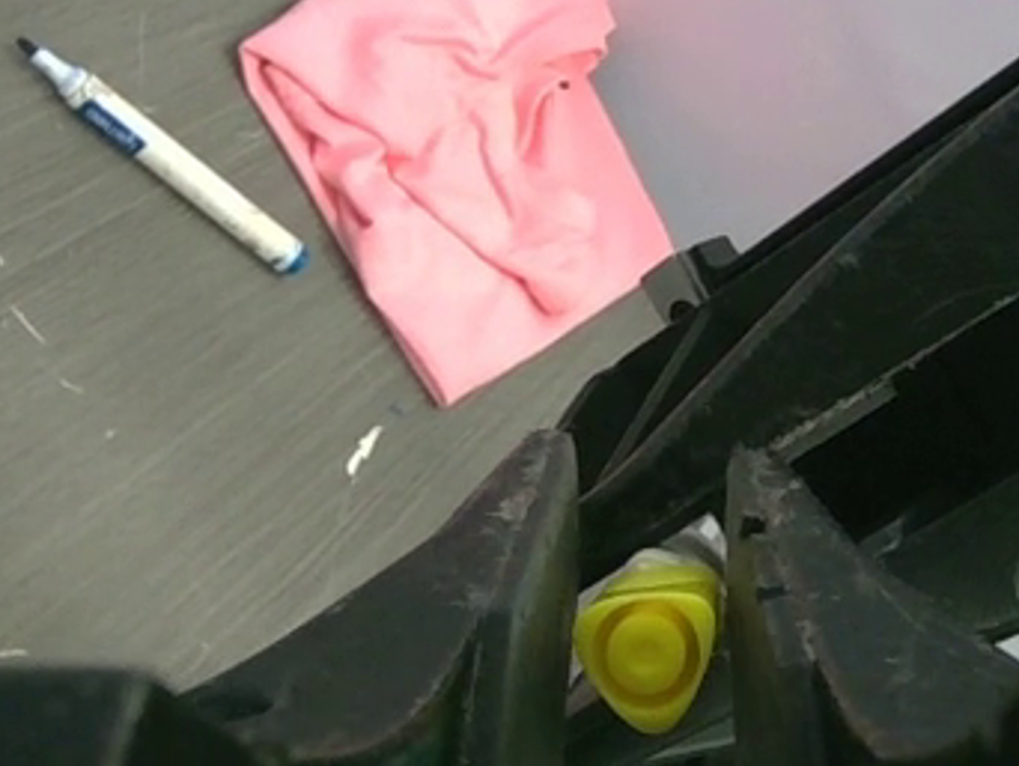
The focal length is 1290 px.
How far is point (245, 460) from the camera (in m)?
0.51
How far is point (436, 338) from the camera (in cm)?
59.6
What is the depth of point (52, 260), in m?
0.47
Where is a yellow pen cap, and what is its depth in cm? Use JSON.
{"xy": [651, 639], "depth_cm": 11.8}
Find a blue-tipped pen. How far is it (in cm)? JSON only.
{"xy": [165, 159], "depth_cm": 50.9}
